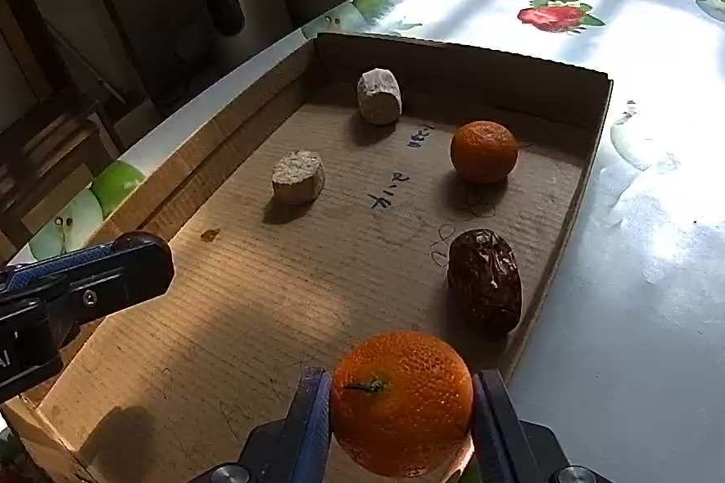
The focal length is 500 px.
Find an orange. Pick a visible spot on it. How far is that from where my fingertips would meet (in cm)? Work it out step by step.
Where the fingertips would meet: pixel (400, 389), depth ≈ 12.9 cm
Orange: pixel (401, 393), depth ≈ 10.8 cm
Ahead = object depth − fingertip depth = 10.8 − 12.9 = -2.1 cm
Right of the fingertips ≈ 0.0 cm
Down from the fingertips ≈ -0.5 cm
Straight-line distance = √(ahead² + right² + down²) = √((-2.1)² + 0.0² + (-0.5)²) = 2.2 cm
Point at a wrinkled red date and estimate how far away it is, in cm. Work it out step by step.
Pixel: (483, 278)
Edges: (484, 229), (484, 332)
Apparent size = 332 − 229 = 103 px
True size ≈ 4.1 cm
Depth = focal length × true size / apparent size = 500 × 4.1 / 103 = 19.9 cm
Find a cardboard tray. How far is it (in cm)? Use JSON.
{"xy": [165, 389], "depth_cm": 20.2}
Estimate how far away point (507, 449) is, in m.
0.088
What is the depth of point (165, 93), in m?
1.914
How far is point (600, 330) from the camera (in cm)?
19.2
